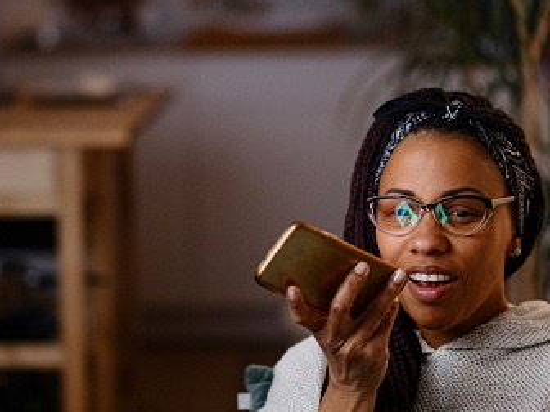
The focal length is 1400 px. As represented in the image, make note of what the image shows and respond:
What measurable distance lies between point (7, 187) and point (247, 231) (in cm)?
180

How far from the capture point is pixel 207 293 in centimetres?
481

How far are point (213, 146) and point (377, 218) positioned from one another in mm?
3172

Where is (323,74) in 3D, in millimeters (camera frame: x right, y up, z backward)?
(164, 447, -4753)

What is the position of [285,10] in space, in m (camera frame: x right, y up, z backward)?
(0.04, 0.80, -5.71)

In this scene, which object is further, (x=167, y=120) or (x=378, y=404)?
(x=167, y=120)

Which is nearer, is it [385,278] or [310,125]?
[385,278]

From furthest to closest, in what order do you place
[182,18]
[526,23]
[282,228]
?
[182,18] > [282,228] > [526,23]

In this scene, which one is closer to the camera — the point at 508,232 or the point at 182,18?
the point at 508,232

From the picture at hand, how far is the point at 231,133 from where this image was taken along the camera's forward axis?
474 centimetres

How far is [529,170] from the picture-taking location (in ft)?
5.28

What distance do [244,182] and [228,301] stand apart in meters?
0.42

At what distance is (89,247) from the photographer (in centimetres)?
348

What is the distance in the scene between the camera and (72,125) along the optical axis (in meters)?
3.04

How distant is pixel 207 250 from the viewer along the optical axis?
4776 millimetres

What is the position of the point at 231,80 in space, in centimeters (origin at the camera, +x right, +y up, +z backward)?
(-15, 42, -474)

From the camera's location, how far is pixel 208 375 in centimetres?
446

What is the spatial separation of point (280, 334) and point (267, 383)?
3050mm

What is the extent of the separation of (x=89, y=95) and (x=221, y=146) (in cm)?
137

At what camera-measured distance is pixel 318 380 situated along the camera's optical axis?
1640mm

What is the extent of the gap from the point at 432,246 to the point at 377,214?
92 millimetres

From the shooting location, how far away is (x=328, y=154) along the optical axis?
4.73 m

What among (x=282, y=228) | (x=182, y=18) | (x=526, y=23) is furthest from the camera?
(x=182, y=18)
